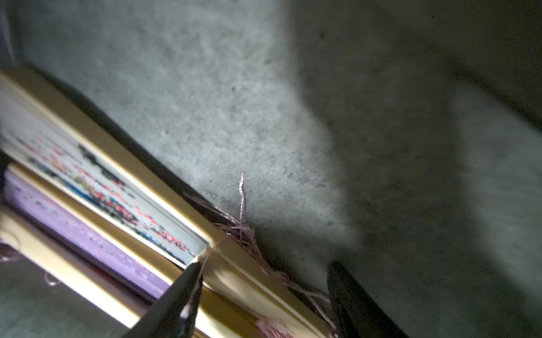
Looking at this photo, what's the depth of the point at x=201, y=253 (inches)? 3.9 in
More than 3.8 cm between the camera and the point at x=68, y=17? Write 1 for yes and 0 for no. 1
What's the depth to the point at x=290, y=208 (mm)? 86 mm
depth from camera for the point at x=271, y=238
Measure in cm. 9.8 cm
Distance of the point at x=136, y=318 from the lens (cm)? 11.7 cm
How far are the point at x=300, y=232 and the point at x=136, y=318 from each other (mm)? 116 mm
